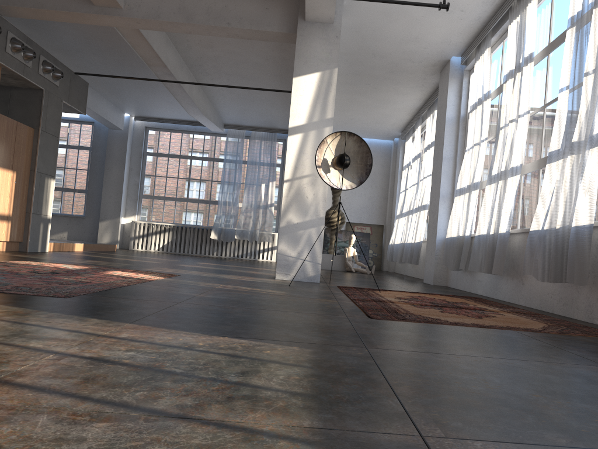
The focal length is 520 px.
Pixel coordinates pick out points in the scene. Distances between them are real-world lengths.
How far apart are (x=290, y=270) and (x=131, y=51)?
6.10 meters

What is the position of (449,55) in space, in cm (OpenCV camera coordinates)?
(223, -311, 894)

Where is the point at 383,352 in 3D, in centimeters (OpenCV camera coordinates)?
(27, 50, 223)

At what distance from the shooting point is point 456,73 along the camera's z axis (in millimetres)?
9086

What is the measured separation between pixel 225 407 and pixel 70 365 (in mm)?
601

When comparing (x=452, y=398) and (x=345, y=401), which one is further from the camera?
(x=452, y=398)

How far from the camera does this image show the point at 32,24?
9.10 metres

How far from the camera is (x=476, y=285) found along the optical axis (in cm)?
739

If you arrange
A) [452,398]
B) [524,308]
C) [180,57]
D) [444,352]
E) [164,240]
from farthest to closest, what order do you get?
[164,240]
[180,57]
[524,308]
[444,352]
[452,398]

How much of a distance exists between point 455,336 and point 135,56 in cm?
955

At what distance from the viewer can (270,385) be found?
1.54m

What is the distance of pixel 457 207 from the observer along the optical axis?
8.33 metres

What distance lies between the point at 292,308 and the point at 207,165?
42.0ft

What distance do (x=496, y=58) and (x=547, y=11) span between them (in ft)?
5.46

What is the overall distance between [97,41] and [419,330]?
9.19 metres

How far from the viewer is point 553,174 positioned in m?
5.13

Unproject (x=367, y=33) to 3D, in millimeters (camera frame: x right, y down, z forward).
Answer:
(736, -3251, 8301)

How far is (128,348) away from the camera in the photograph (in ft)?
6.21

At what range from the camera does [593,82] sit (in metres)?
4.66

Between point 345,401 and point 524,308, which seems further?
point 524,308

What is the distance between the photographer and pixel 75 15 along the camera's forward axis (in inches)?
280

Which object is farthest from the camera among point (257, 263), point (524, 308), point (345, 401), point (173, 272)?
point (257, 263)
